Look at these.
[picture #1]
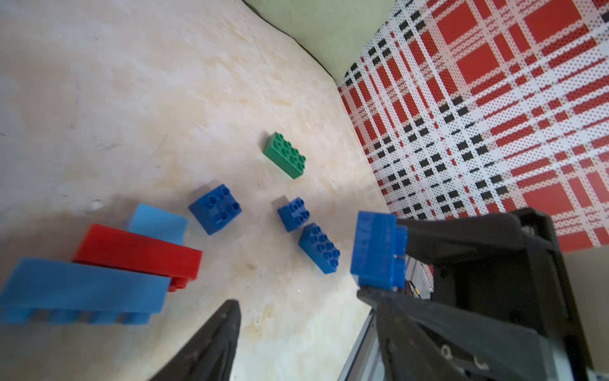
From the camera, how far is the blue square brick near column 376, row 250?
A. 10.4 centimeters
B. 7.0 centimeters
A
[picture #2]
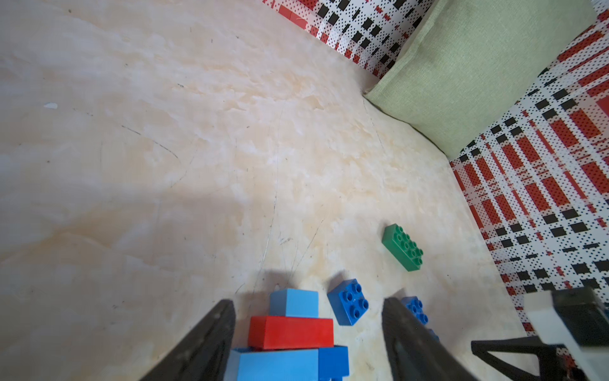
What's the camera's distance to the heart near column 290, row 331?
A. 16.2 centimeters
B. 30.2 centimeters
A
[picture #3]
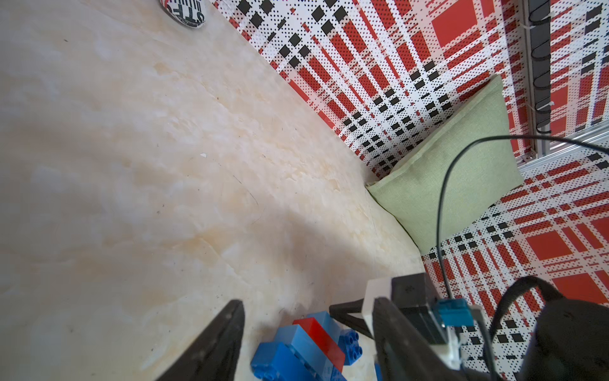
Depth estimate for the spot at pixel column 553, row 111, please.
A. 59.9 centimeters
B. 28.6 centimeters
A
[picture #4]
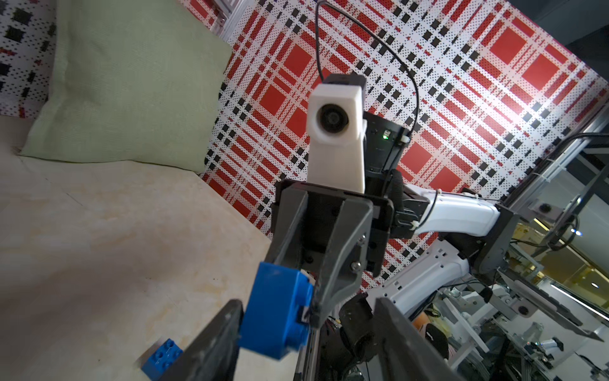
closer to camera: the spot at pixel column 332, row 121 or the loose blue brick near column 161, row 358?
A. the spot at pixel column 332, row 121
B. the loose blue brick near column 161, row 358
A
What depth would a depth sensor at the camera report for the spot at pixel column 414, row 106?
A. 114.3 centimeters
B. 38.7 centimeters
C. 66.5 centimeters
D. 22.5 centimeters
C
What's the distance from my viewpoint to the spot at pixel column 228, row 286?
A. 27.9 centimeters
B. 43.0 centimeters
B
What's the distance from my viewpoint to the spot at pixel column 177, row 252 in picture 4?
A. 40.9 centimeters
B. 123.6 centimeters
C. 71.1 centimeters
A
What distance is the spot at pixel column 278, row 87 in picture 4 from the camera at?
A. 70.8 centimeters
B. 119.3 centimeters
A
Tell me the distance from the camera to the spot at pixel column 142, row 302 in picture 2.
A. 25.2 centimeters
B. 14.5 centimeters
B
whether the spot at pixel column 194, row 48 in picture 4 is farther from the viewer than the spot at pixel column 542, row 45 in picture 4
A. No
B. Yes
A
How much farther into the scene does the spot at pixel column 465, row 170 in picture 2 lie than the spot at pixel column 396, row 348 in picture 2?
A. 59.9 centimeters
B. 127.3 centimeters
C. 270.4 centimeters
A
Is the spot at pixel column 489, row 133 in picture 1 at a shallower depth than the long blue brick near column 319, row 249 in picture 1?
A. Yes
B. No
B
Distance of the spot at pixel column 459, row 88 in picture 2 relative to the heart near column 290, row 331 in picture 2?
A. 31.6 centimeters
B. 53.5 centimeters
B
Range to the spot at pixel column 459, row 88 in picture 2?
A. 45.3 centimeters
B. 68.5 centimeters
A
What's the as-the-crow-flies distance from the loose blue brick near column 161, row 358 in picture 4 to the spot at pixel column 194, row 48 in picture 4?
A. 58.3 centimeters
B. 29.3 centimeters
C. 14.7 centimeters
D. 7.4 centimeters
A
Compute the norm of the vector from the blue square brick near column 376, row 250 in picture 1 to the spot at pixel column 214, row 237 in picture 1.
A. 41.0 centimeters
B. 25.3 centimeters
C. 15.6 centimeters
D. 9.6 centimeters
C
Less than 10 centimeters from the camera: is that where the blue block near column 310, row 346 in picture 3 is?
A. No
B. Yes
A
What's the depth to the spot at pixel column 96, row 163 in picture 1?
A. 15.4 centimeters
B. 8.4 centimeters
A
